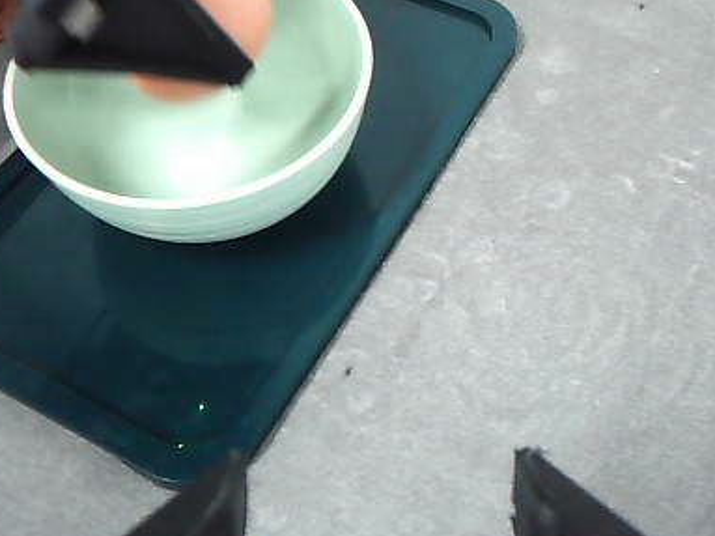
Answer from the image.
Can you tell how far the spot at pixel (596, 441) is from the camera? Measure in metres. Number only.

0.295

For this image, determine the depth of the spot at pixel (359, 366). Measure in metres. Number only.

0.313

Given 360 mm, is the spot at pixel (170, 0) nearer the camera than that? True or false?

true

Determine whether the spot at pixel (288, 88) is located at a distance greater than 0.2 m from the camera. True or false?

true

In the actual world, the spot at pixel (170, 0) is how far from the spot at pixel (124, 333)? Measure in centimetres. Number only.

12.4

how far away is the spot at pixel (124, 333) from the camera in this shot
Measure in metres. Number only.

0.320

